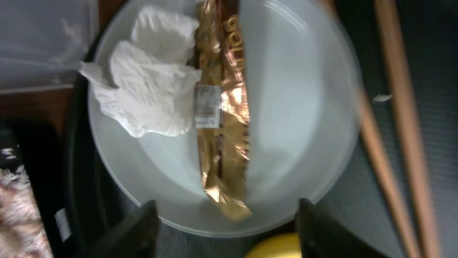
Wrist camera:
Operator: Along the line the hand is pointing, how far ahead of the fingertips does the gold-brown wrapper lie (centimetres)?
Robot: 7.6 cm
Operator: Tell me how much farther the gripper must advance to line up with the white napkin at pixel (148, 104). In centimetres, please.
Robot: 5.6 cm
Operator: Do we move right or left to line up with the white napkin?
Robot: left
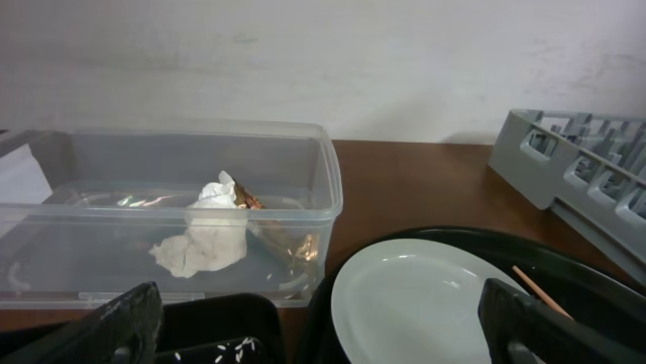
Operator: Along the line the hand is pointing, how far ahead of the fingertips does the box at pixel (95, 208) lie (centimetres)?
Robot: 12.5 cm
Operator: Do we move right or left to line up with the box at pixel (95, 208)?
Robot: left
